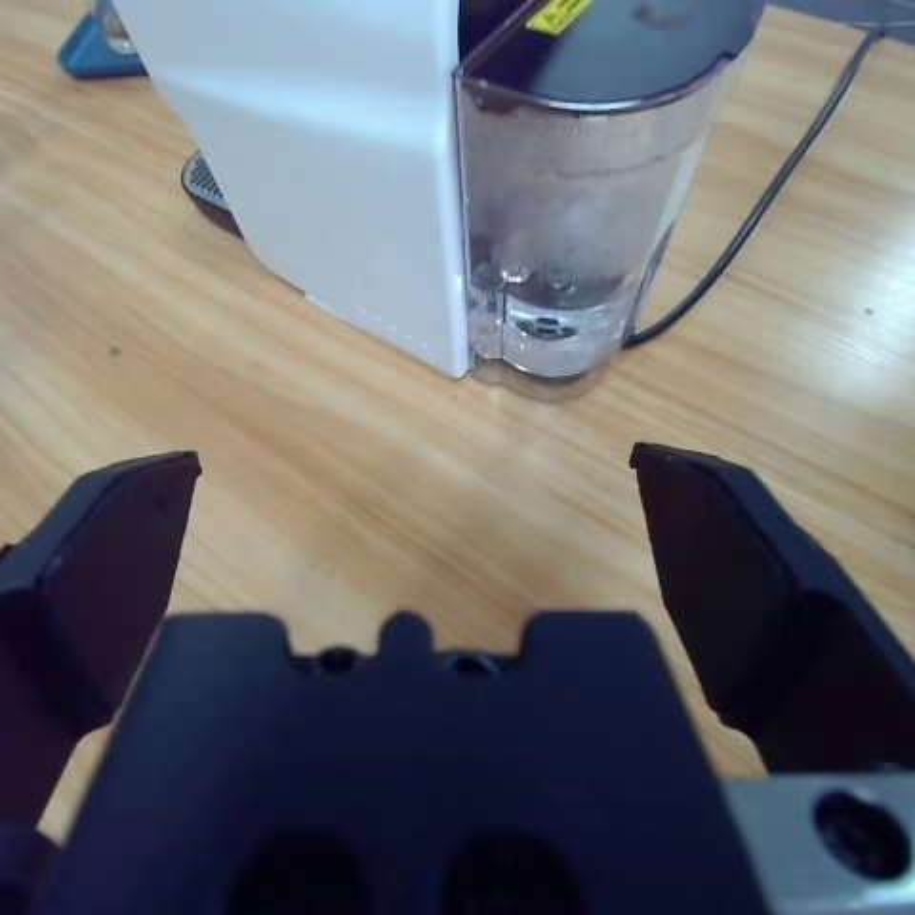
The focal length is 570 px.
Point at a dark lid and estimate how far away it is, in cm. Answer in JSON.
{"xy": [572, 52], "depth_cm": 17.4}
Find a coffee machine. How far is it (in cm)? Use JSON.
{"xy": [462, 172], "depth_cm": 20.9}
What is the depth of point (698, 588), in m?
0.095
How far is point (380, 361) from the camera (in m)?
0.340
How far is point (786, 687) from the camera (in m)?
0.078
